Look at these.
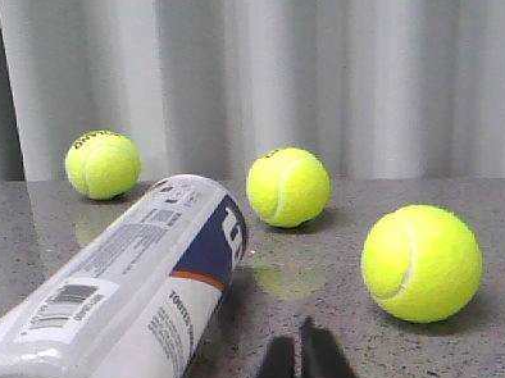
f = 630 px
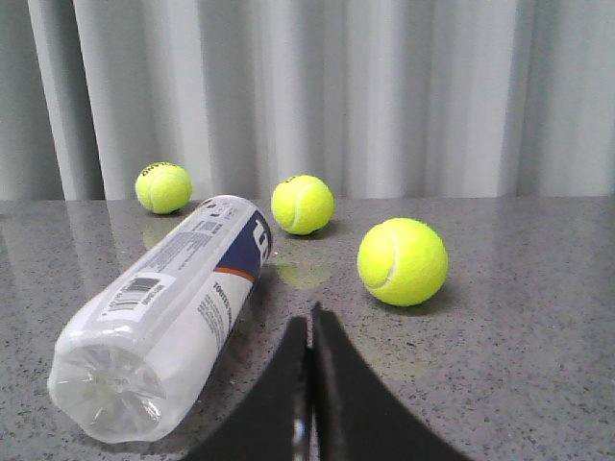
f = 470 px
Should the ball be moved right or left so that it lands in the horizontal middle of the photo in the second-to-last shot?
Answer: left
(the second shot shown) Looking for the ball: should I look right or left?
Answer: right
